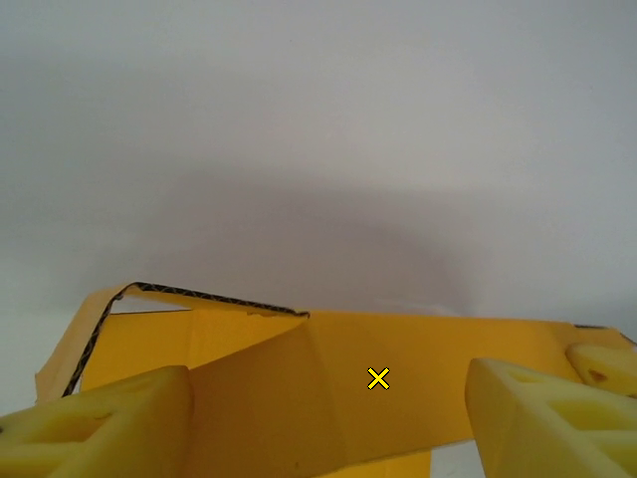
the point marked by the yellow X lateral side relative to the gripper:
right
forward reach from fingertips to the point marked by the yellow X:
1.7 cm
